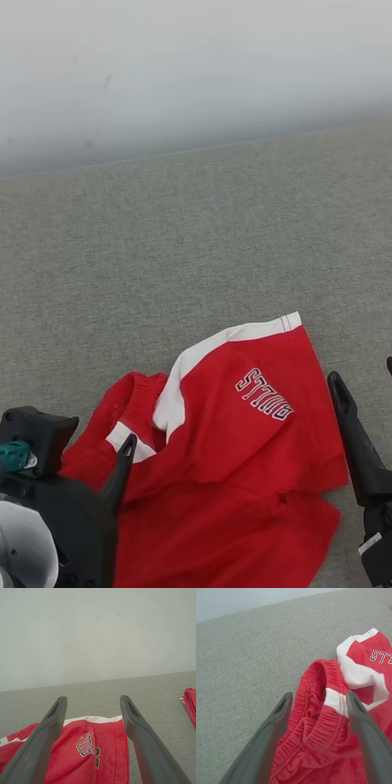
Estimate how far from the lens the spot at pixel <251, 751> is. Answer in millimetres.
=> 66 millimeters or so.
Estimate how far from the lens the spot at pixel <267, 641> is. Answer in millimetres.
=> 233 millimeters or so.
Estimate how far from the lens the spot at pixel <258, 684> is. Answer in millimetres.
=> 187 millimeters or so.
